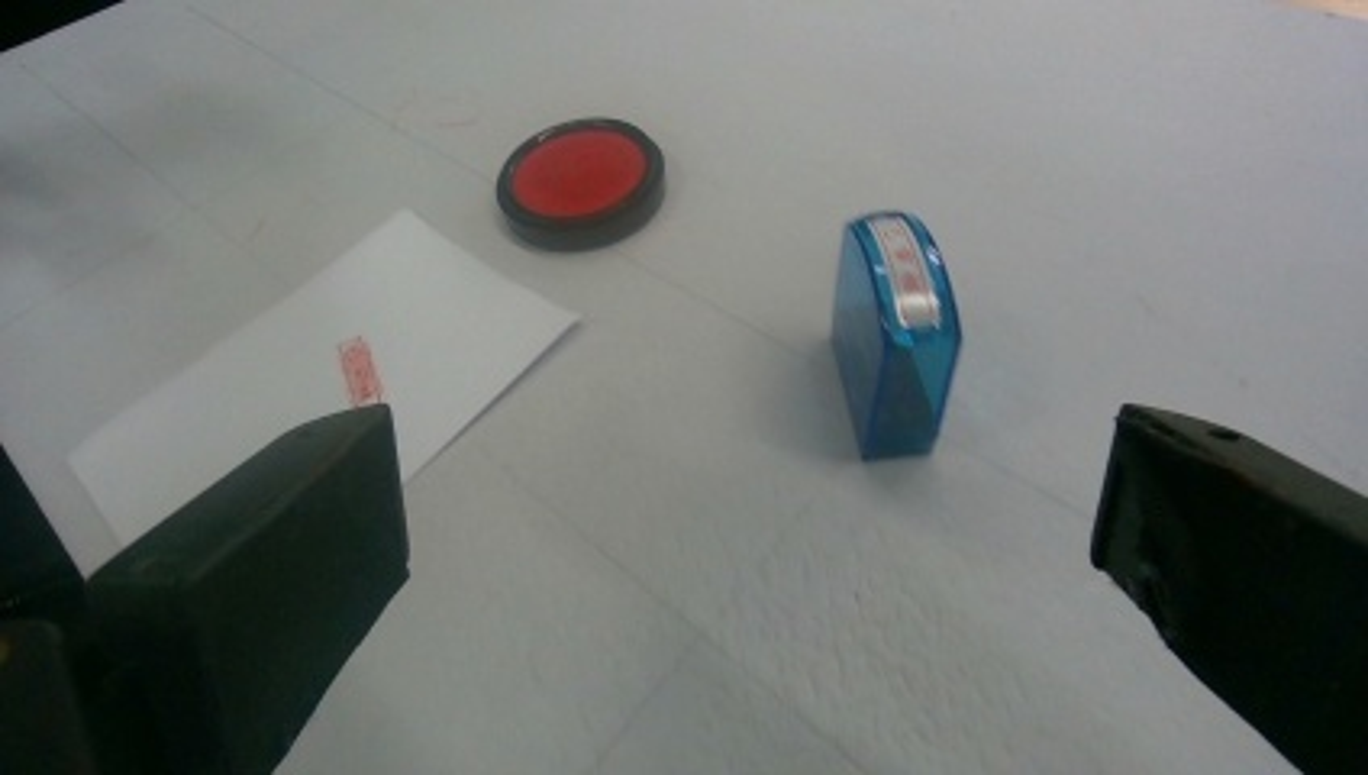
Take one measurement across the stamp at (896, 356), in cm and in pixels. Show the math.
Real size ≈ 7.0 cm
Endpoints: (896, 211), (896, 456)
Apparent size = 456 - 211 = 245 px
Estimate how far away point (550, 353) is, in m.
0.246
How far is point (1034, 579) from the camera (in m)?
0.184
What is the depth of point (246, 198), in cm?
31.9
